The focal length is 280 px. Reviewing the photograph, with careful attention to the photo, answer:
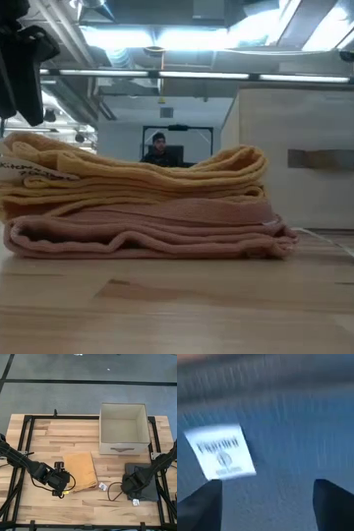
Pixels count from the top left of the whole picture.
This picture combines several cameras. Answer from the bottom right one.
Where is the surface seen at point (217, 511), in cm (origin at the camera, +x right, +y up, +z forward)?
(-1.5, -2.1, 8.7)

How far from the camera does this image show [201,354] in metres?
0.127

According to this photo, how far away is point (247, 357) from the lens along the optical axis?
0.380ft

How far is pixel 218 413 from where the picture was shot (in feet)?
0.405

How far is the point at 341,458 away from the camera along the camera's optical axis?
0.465 ft

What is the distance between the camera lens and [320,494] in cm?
10.5

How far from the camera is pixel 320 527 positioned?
10.6 centimetres

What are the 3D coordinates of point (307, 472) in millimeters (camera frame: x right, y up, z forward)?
(21, -15, 145)

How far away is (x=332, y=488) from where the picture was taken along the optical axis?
95mm

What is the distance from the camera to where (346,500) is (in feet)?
0.280

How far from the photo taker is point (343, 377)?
12.1cm

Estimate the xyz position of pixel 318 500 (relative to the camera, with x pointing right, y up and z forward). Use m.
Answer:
(0.020, -0.022, 0.107)
